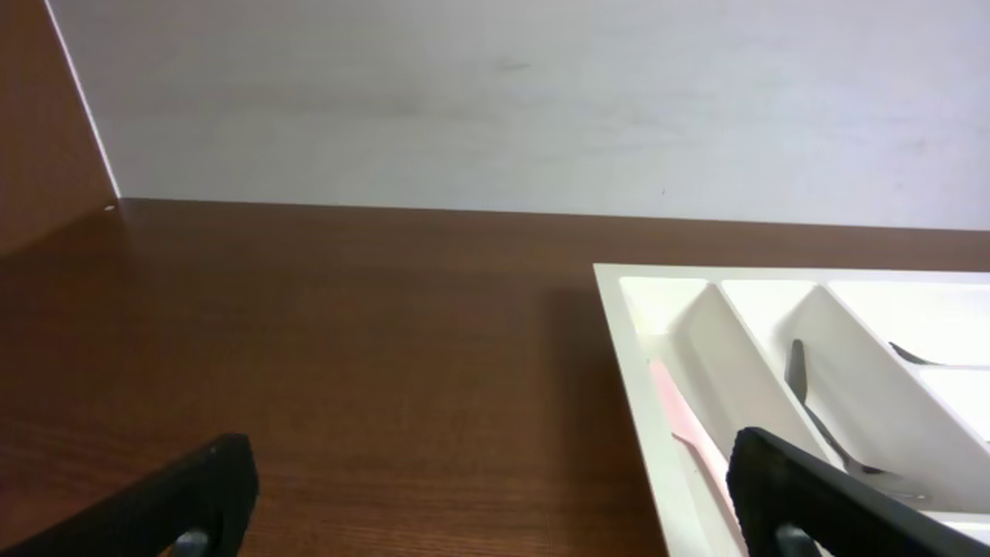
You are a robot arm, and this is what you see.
- pre-approach end effector alignment for the thin metal utensil at (902, 486): Right: 234 mm / down: 160 mm.
- the thin metal utensil at (902, 486) along-axis offset from the gripper tips: 134 mm.
